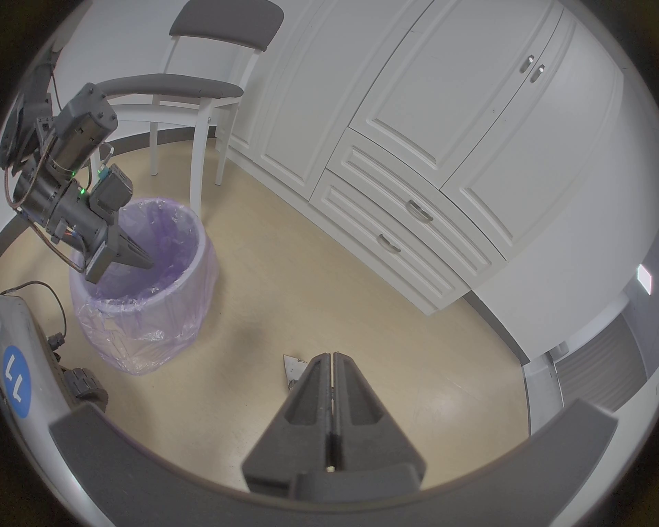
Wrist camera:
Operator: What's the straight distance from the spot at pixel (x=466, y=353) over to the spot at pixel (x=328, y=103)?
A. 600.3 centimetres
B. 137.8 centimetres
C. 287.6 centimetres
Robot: B
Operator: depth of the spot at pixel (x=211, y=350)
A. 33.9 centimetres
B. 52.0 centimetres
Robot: A
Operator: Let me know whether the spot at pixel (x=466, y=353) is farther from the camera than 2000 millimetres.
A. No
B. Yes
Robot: A
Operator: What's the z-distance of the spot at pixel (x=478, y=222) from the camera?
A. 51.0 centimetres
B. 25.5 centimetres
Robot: A
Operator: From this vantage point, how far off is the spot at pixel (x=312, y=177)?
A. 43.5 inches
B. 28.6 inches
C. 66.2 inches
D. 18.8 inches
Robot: B
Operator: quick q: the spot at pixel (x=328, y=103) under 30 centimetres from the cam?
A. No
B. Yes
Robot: A
